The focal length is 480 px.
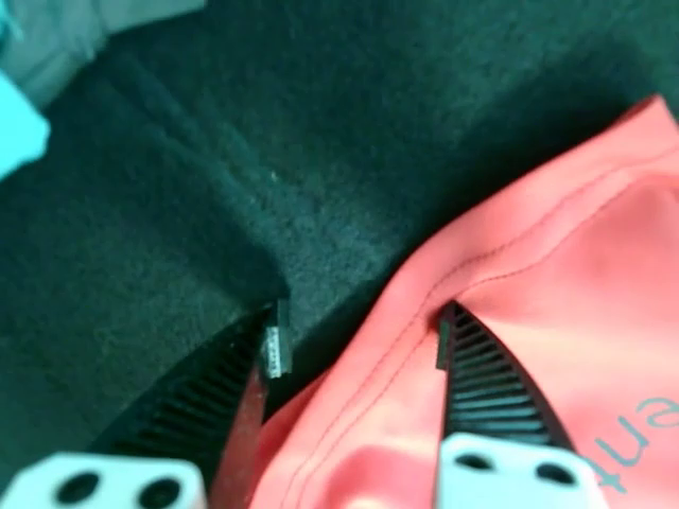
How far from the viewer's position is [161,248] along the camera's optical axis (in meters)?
0.15

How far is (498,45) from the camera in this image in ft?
0.42

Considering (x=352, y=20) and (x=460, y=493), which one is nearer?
(x=460, y=493)

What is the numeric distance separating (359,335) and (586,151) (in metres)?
0.08

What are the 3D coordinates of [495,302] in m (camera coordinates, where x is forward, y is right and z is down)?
(0.141, 0.046, 0.014)

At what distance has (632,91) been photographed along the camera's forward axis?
0.436 ft

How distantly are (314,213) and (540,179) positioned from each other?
64 millimetres

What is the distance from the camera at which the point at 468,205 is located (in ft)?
0.47

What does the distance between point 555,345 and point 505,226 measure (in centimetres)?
4.1

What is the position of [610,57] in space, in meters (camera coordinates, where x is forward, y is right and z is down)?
(0.130, 0.074, -0.054)

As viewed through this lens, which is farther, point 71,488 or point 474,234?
point 474,234

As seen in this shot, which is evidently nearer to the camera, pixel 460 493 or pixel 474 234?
pixel 460 493

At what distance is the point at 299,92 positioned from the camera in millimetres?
133

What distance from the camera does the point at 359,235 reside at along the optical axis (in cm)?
14.5

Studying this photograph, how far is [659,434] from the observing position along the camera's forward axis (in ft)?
0.51

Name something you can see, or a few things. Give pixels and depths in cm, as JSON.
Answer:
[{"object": "red cloth", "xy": [553, 298], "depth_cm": 14.1}]

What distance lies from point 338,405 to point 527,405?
7.2cm

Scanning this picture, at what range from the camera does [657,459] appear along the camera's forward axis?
158 mm
